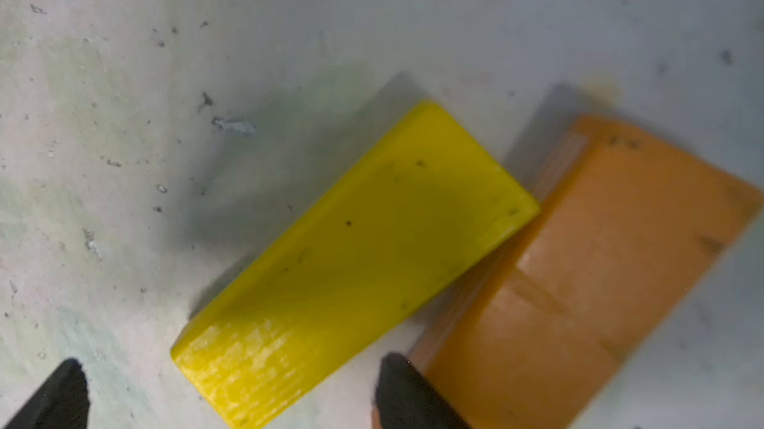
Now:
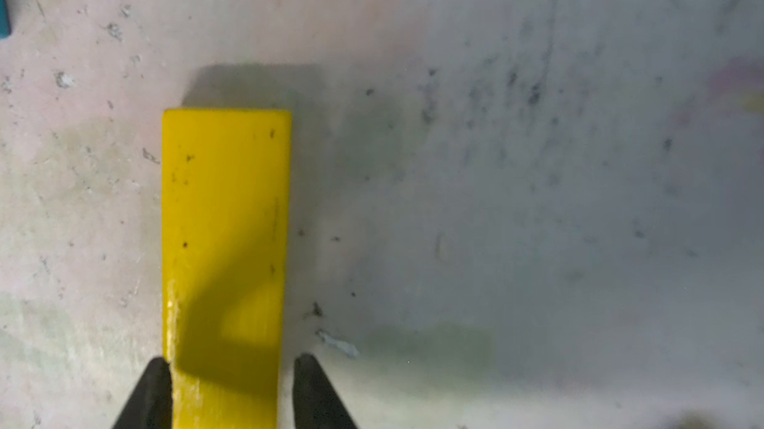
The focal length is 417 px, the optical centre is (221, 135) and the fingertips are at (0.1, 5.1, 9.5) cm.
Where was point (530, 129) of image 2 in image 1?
out of view
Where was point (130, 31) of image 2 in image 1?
out of view
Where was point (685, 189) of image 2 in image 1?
out of view
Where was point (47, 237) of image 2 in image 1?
out of view
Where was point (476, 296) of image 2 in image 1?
[343, 30]
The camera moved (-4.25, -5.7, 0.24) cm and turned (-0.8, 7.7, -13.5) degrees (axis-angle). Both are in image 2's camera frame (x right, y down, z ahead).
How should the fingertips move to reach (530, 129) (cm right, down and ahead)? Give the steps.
Match in image 1: out of view, so can't triangulate
Depth: about 9.8 cm
Right of the camera = (x - centre x) * depth / focal length = (530 - 221) * 9.8 / 417 = 7.3 cm
Down from the camera = (y - centre y) * depth / focal length = (129 - 135) * 9.8 / 417 = -0.1 cm
Offset = (right, down, depth) - fingertips = (7.3, -0.1, 9.8) - (0.1, 5.1, 9.5) = (7.2, -5.2, 0.3) cm
Between the fingers? no
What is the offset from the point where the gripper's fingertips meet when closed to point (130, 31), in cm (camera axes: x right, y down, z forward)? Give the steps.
Match in image 1: out of view, so can't triangulate
Depth: about 11.4 cm
Right of the camera = (x - centre x) * depth / focal length = (130 - 221) * 11.4 / 417 = -2.5 cm
Down from the camera = (y - centre y) * depth / focal length = (31 - 135) * 11.4 / 417 = -2.8 cm
Offset = (right, down, depth) - fingertips = (-2.5, -2.8, 11.4) - (0.1, 5.1, 9.5) = (-2.6, -7.9, 1.9) cm
Between the fingers? no
